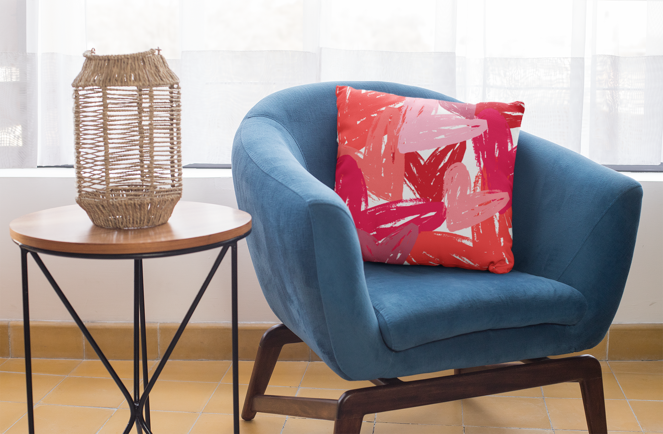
Query: length the chair seat cushion at [463, 301] please
Report lengths in centimetres. Answer in JSON.
Result: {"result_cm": 48}
Query: The woven rattan lantern at [127, 139]: how long in centimetres? Answer in JSON.
Result: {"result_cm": 37}
Query: Tell me the distance from the viewpoint to the red and pink patterned pillow at [428, 177]. Report lengths in centimetres. Answer in JSON.
Result: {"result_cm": 212}
Query: Judging by the image, how wide do you think the woven rattan lantern at [127, 139] is in centimetres? Answer in JSON.
Result: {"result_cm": 22}
